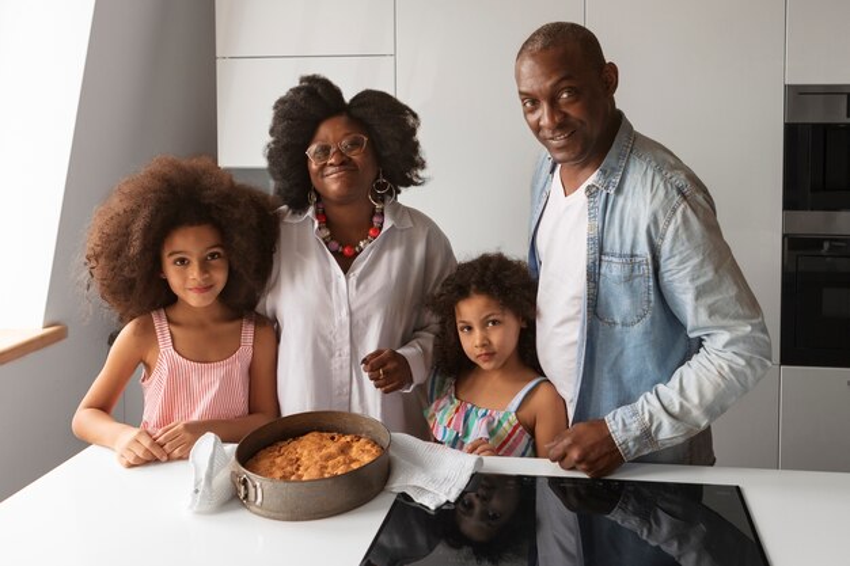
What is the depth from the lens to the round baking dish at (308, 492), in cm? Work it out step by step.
Edge pixels: (232, 466), (390, 466)
Actual span across the view ≈ 20.9 cm
Span in pixels = 390 - 232 = 158 px
Focal length ≈ 890 px
Distance = focal length * actual span / span in pixels = 890 * 20.9 / 158 = 117.7 cm
